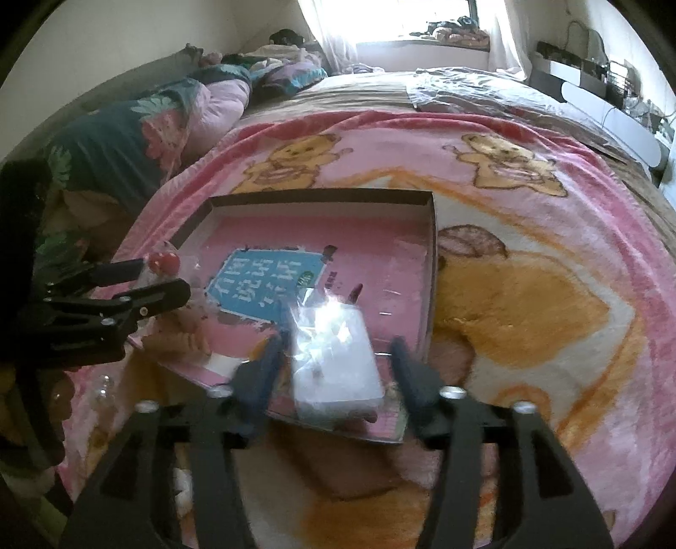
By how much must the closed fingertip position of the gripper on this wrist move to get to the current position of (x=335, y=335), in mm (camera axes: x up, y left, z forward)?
(2, 1, 22)

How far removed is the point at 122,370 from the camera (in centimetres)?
21.0

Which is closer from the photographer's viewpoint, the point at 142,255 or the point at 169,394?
the point at 169,394

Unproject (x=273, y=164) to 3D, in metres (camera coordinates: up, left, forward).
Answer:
(0.207, 0.114, 0.435)

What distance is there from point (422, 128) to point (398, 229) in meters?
0.315

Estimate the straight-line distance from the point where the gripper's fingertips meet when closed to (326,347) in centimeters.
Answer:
1.7

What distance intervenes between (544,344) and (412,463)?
137 millimetres

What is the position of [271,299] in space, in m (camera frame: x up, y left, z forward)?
(-0.020, 0.059, 0.231)

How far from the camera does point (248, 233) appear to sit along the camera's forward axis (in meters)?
0.308

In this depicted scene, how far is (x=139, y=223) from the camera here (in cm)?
39.1

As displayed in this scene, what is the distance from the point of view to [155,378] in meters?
0.198

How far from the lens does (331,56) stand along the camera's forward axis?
172.0 cm

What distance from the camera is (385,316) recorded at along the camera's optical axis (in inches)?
7.85

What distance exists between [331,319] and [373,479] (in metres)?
0.111

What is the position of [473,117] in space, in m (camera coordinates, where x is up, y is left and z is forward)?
(0.338, -0.292, 0.413)

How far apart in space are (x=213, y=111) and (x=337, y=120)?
39.9cm

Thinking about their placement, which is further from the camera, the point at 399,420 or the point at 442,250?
the point at 442,250

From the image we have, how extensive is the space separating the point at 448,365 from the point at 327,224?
0.193 meters

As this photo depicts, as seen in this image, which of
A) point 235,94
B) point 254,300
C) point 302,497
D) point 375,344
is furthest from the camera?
point 235,94

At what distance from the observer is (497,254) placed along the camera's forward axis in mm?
218

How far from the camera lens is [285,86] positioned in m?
0.905

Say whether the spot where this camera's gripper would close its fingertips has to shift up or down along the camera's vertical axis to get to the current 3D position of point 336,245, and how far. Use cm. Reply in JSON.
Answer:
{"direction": "up", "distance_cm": 6.8}

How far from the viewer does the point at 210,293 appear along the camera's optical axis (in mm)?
252

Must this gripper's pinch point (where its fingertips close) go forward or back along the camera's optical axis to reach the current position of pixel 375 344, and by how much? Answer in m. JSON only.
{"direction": "forward", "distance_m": 0.056}

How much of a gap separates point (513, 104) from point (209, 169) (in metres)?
0.845

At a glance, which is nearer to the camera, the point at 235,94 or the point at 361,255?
the point at 361,255

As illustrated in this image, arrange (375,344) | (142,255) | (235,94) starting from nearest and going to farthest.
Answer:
1. (375,344)
2. (142,255)
3. (235,94)
